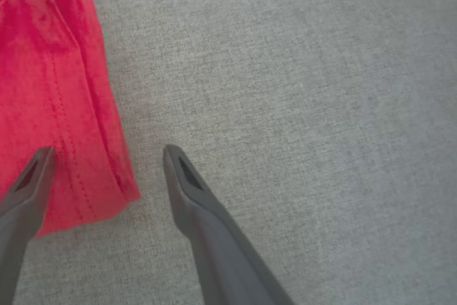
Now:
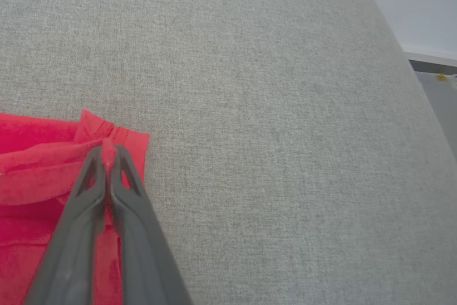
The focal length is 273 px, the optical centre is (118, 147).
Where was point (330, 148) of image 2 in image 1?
[367, 16]
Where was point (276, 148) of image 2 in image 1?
[305, 31]
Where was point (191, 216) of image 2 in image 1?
[223, 136]
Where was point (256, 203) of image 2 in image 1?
[295, 102]
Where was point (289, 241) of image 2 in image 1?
[342, 135]
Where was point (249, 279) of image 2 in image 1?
[305, 188]
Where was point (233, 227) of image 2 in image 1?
[275, 136]
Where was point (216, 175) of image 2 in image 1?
[241, 81]
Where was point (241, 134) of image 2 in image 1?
[260, 24]
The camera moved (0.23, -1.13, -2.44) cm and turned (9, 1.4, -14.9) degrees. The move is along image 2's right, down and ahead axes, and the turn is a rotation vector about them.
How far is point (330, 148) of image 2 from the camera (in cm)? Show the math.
Same point in image 1: (367, 16)
Lens distortion: too large to triangulate
Depth ≈ 17.3 cm
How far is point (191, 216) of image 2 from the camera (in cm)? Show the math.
Same point in image 1: (223, 136)
Lens distortion: small
With the camera's turn undone = (223, 136) rotated by (-9, -1.4, 14.9) degrees = (211, 205)
Shift in x = 211 − 191 = 20 px
Pixels from centre = 211 − 118 = 93 px
Depth = (focal length × move right − pixels from centre × move ahead) / shift = (273 × 0.23 − 93 × (-2.44)) / 20 = (62.79 − (-226.92)) / 20 = 289.71 / 20 = 14.5 cm
